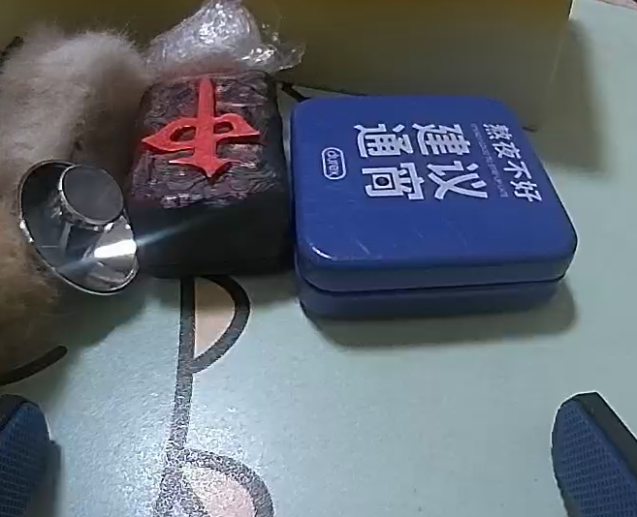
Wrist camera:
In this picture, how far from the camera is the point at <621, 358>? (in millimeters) Approximately 139 mm.
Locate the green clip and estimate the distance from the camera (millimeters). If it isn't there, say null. null
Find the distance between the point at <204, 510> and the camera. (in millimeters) Approximately 116 mm.
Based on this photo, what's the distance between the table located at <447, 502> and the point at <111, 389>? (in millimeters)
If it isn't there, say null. Approximately 80 mm.
